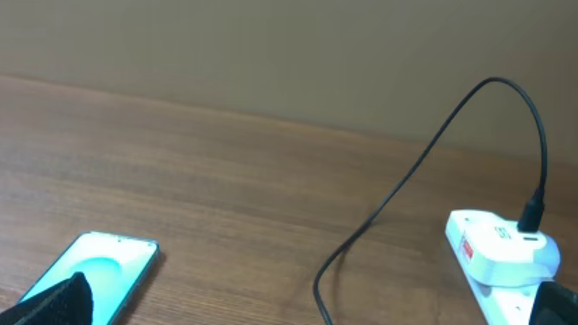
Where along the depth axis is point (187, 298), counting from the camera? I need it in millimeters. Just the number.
342

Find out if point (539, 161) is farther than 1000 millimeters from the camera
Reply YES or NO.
NO

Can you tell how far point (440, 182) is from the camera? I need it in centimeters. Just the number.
52.3

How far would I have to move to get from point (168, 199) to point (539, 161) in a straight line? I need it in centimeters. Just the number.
47.2

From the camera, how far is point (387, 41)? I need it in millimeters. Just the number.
567

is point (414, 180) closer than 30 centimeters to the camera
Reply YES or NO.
NO

